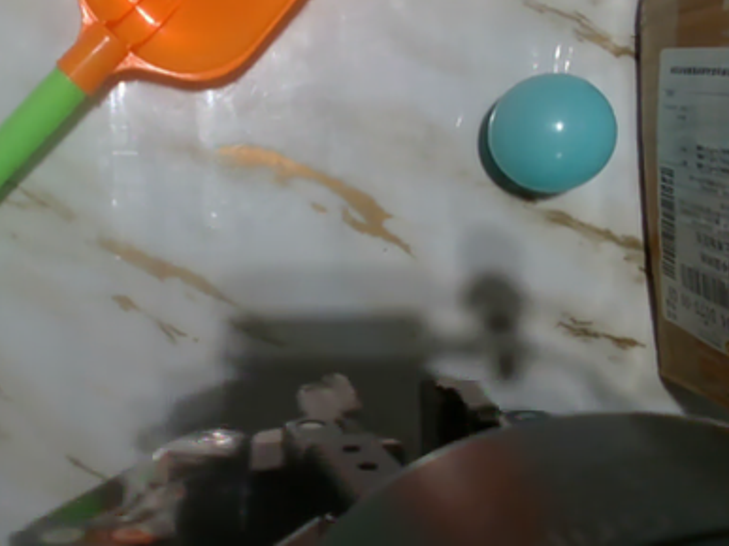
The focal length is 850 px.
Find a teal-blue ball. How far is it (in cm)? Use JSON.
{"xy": [552, 123], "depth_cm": 38.1}
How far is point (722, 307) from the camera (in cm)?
36.4
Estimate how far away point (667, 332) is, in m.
0.419
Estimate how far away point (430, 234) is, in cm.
43.0
